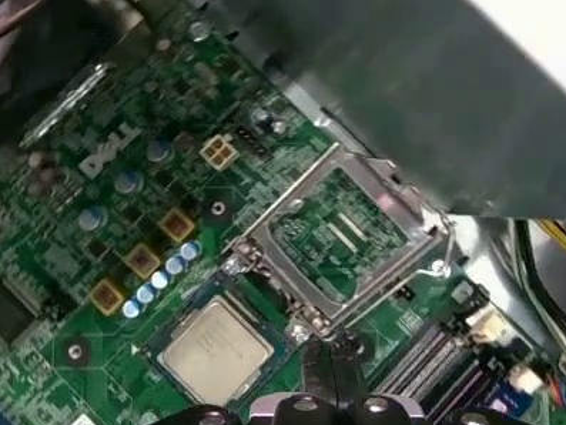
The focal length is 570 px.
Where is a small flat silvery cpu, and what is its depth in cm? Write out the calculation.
Position in the image: (214, 345)
Edges: (182, 387), (250, 322)
Size in the image = √((250 - 182)² + (387 - 322)²) = 94 px
Real size ≈ 3.4 cm
Depth = focal length × real size / size in the image = 570 × 3.4 / 94 = 20.6 cm
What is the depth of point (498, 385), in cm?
20.2
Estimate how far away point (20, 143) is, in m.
0.22
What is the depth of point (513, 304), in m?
0.23
